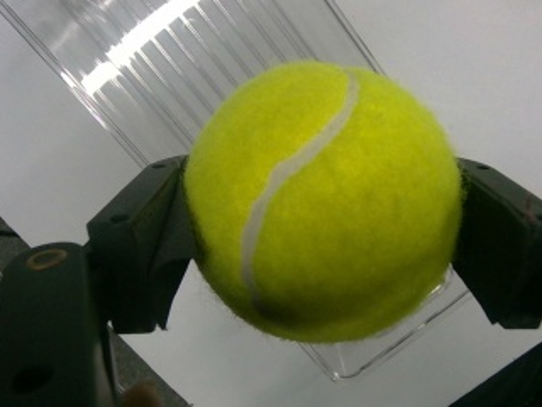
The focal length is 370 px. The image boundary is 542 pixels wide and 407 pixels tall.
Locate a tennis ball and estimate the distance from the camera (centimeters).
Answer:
(324, 199), 5.9 centimeters

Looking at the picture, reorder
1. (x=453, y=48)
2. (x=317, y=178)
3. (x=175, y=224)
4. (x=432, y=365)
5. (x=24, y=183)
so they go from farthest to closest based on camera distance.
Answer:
(x=432, y=365)
(x=24, y=183)
(x=453, y=48)
(x=175, y=224)
(x=317, y=178)

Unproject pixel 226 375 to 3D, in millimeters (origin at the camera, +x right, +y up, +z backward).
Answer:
(-30, -117, -253)

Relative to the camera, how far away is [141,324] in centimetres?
7.8

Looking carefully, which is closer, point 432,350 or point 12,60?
point 12,60

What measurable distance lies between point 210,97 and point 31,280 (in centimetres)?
16.7

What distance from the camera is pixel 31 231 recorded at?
0.774 feet

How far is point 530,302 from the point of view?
0.07 meters

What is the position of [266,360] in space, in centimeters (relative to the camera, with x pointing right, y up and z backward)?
(-0.2, -10.7, -25.0)

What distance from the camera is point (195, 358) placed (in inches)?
9.85

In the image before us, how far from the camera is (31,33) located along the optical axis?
0.691 ft

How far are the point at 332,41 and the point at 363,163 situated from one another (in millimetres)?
172

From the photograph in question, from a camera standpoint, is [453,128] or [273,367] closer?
[453,128]

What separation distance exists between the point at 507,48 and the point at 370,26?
0.274 feet

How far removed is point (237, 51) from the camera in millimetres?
210

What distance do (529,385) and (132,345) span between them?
282 mm

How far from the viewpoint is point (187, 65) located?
0.21m

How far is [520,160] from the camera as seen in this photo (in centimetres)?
21.9
